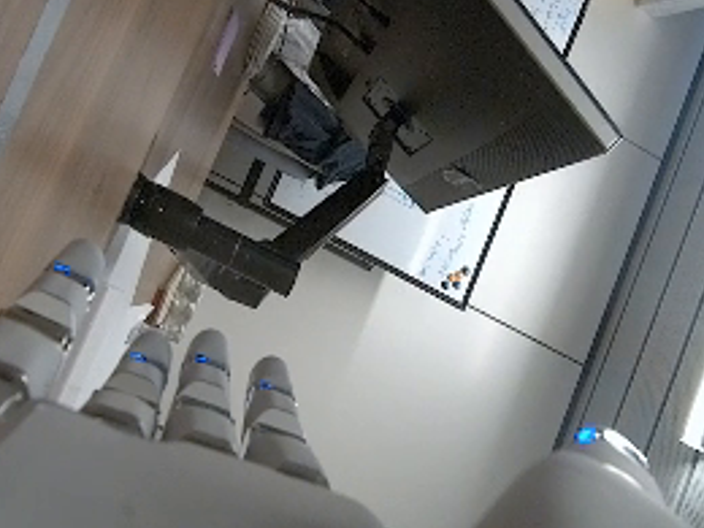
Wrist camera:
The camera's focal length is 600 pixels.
<question>Work out how far the spot at (624, 423) is from the camera's viewpoint.</question>
<answer>2.17 m</answer>
<question>I want to know how far the spot at (326, 372) is from the spot at (166, 236).</question>
<answer>1.82 m</answer>
<question>Looking at this photo, what's the depth of the spot at (166, 236)?</question>
<answer>0.56 m</answer>
<question>What's the depth of the spot at (664, 155) in this frame?</question>
<answer>2.64 m</answer>
<question>Find the distance between the spot at (326, 372) and the camera.</question>
<answer>2.32 m</answer>
<question>More than 4 m between the camera and the spot at (404, 353)?</question>
<answer>no</answer>
<question>Between the spot at (624, 402) and the spot at (553, 388), what's the distance?</question>
<answer>0.32 m</answer>
